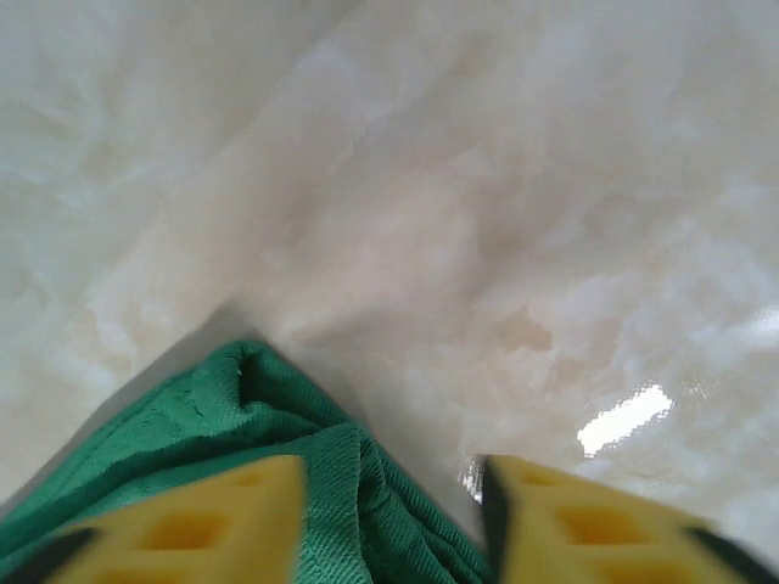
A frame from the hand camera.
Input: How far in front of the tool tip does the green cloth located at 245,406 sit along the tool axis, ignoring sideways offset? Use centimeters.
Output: approximately 2.8 cm
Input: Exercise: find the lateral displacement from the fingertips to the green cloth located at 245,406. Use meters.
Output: left by 0.037 m
